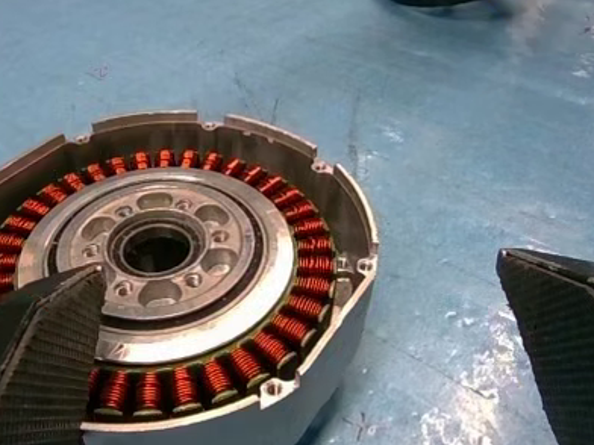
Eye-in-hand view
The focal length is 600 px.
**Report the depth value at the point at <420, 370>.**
5.5 inches

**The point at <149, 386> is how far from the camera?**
3.9 inches

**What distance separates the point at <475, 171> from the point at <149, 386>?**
5.6 inches

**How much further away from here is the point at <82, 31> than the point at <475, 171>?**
2.6 inches

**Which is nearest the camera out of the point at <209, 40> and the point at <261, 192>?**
the point at <261, 192>

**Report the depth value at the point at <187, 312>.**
4.4 inches

